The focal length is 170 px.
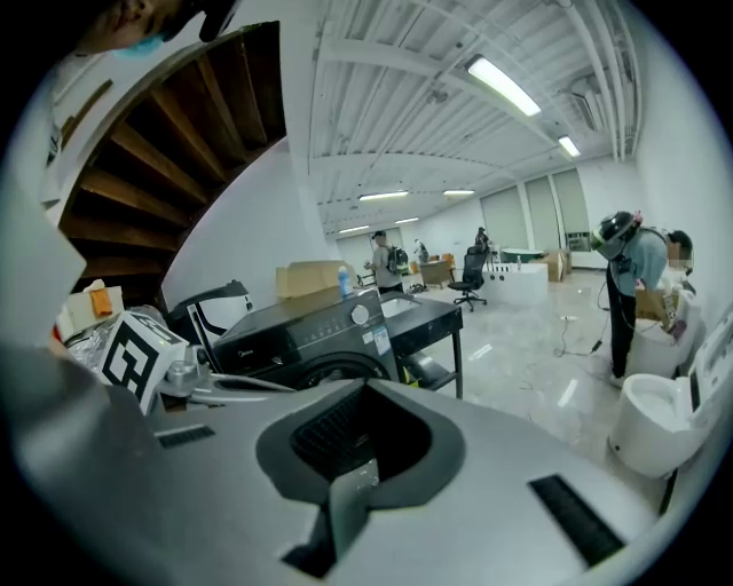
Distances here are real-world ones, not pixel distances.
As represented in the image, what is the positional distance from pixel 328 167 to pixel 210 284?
87.86 inches

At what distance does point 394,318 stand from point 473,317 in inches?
84.00

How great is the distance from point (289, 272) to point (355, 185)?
3.04 meters

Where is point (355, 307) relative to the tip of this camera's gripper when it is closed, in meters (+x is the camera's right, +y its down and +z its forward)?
(-0.038, -0.004, 0.478)

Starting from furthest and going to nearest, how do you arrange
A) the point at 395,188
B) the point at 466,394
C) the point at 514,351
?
1. the point at 395,188
2. the point at 514,351
3. the point at 466,394

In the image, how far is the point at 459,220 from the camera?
5.00 metres

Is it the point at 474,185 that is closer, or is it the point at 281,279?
the point at 281,279

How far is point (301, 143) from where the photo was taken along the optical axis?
1.55m

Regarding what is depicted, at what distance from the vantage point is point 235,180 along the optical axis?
4.050 ft

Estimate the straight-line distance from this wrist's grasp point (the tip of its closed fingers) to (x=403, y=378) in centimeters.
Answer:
96.1

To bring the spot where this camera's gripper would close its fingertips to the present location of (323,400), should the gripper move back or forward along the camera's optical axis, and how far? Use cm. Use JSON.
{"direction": "back", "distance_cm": 2.4}

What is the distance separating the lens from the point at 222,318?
99.5 centimetres

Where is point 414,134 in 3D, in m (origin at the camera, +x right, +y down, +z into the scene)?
(0.647, -2.270, 1.911)

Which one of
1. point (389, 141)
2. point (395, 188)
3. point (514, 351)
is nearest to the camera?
point (514, 351)

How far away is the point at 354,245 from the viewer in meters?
5.30

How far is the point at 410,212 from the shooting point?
16.823 feet

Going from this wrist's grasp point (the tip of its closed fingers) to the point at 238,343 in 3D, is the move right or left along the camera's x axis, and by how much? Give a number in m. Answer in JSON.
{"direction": "left", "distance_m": 0.380}

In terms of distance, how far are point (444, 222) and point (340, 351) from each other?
19.685ft

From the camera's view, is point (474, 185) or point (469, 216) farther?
point (469, 216)

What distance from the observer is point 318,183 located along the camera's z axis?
2.80 metres

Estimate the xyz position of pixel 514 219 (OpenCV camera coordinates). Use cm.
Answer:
(413.6, -209.5, 380.7)

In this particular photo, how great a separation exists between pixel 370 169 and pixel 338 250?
9.159 feet

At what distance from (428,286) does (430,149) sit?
11.412 ft

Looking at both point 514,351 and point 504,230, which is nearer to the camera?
point 514,351

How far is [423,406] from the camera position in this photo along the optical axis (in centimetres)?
7.3

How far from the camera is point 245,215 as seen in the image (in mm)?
1330

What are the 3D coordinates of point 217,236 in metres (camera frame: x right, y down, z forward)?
(-1.391, -0.521, 1.242)
